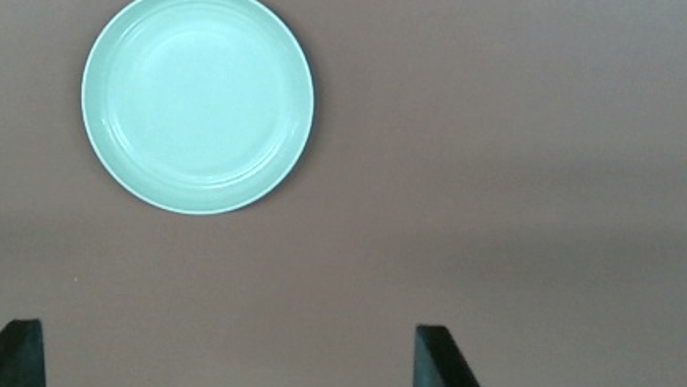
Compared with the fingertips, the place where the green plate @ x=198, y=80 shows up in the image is higher.
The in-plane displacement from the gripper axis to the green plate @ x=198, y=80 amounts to 0.05 m left and 0.04 m up.
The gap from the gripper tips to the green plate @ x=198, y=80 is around 0.40 m.
